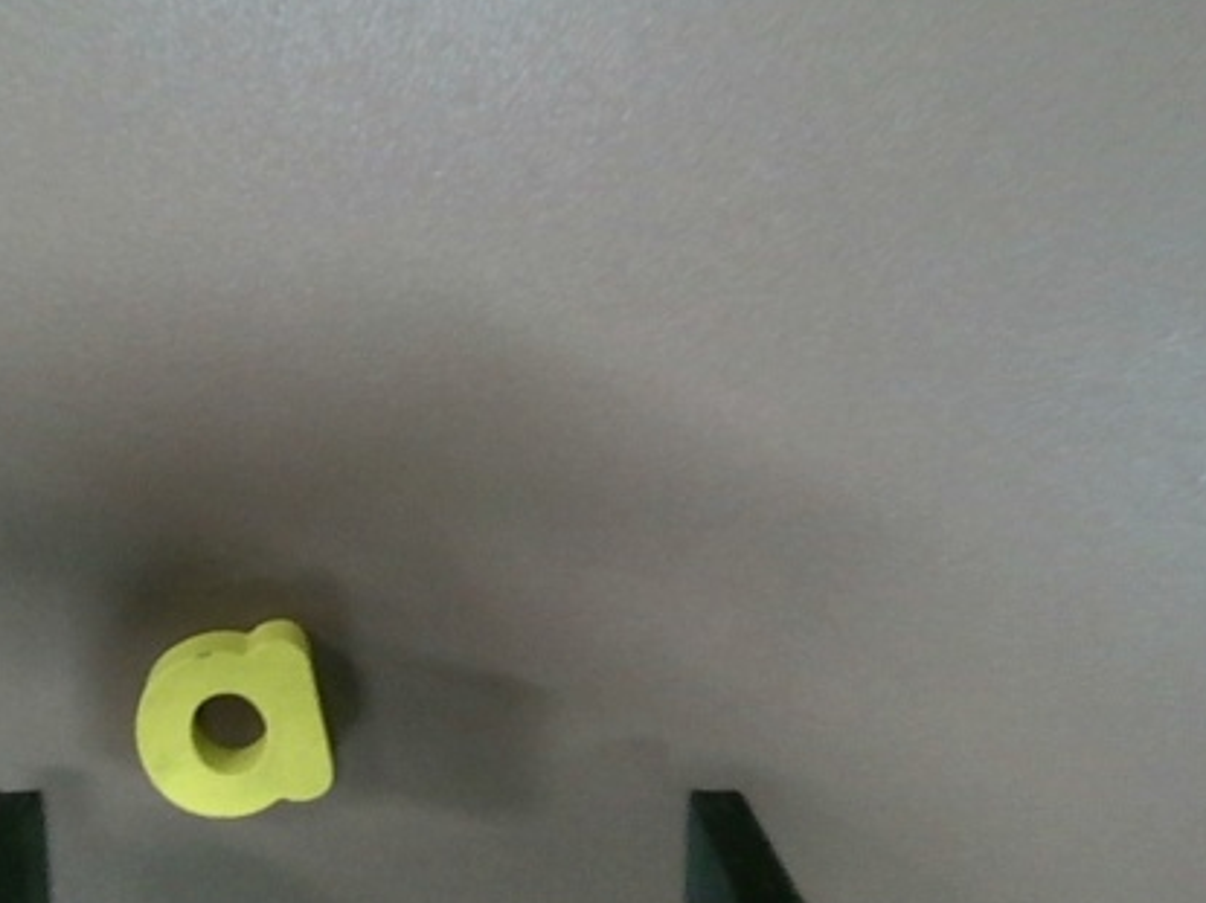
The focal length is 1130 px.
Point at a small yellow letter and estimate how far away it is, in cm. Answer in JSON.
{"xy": [207, 779], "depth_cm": 15.0}
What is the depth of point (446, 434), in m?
0.152
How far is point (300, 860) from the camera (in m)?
0.161
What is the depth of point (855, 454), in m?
0.157
